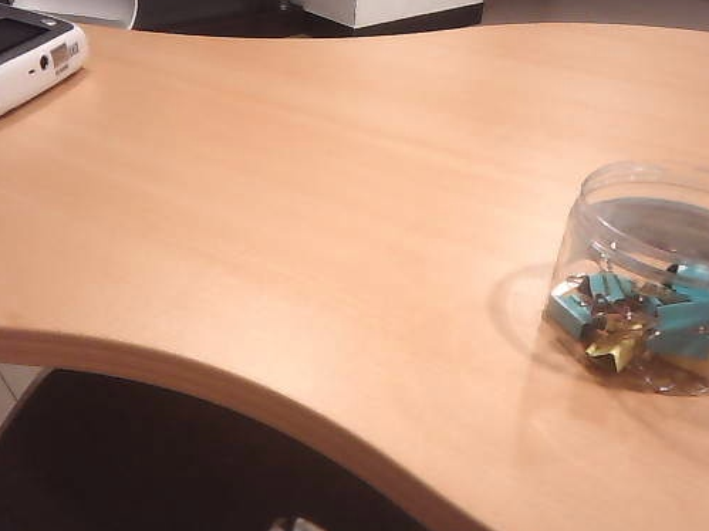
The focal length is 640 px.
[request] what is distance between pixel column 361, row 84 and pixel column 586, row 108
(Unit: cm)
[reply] 19.9 centimeters
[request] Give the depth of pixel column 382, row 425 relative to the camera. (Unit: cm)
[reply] 26.3 centimeters
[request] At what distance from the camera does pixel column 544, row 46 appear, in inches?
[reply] 28.2 inches
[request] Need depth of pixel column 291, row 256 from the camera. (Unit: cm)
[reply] 36.4 centimeters
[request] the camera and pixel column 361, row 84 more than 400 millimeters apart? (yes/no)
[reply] Yes
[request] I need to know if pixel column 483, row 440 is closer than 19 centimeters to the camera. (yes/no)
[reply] No
